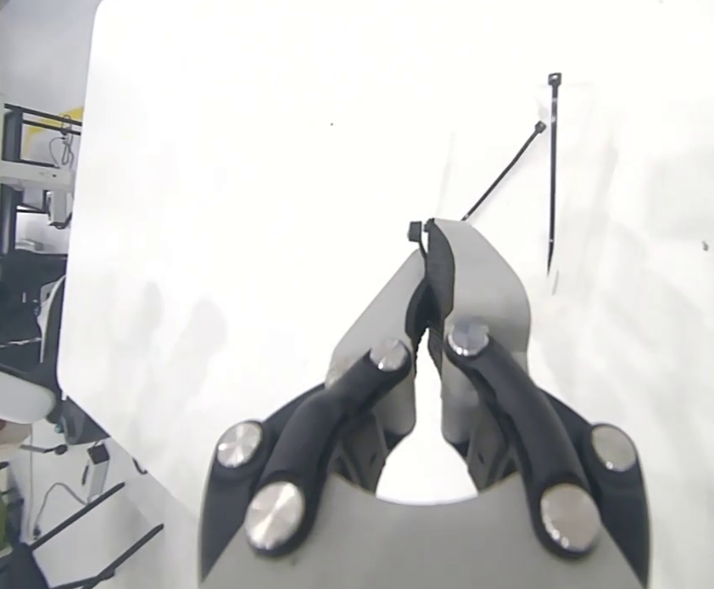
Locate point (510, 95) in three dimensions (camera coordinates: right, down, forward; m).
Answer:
(0.083, -0.109, 0.181)

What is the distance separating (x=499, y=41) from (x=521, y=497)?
21.9cm

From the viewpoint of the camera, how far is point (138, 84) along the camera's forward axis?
508 mm

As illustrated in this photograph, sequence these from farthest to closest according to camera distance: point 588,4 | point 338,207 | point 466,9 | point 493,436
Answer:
point 338,207, point 466,9, point 588,4, point 493,436

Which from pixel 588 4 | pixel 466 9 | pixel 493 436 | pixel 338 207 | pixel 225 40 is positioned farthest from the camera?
pixel 225 40

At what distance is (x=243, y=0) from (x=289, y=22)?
0.256 ft

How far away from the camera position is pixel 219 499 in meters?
0.08

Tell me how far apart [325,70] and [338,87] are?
0.02 meters

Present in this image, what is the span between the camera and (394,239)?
25.0cm

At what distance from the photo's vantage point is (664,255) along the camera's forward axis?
13.6 cm

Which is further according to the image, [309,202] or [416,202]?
[309,202]

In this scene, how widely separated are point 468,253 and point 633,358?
4.39 inches

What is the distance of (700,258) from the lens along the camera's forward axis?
4.98 inches

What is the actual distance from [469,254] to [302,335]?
237 mm

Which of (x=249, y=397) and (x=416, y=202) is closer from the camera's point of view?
(x=416, y=202)

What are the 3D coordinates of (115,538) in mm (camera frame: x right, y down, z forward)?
(-1103, 1160, 2390)

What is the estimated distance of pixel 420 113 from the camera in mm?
226

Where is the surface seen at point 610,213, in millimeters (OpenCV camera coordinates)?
(118, -37, 150)

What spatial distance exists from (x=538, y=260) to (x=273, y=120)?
266mm

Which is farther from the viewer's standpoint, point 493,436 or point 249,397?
point 249,397

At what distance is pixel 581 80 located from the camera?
153 mm

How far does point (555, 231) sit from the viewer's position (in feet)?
0.56

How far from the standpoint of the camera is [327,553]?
6.1cm
